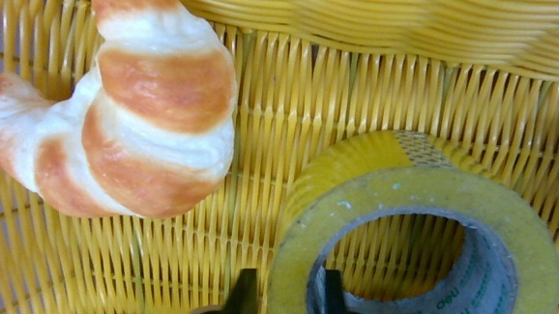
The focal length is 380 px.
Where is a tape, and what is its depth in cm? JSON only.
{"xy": [416, 258], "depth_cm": 19.4}
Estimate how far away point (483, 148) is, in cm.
17.2
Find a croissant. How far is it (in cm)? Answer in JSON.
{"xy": [136, 113], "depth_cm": 12.0}
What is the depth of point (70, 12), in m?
0.154
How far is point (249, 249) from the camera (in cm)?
19.3
